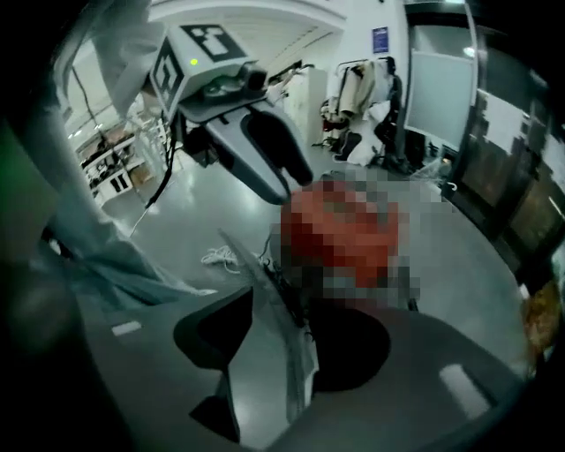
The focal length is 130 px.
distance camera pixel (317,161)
1.68 meters
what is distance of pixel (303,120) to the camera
2.55 meters
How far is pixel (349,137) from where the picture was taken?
1.50 meters
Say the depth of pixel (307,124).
2.52 meters
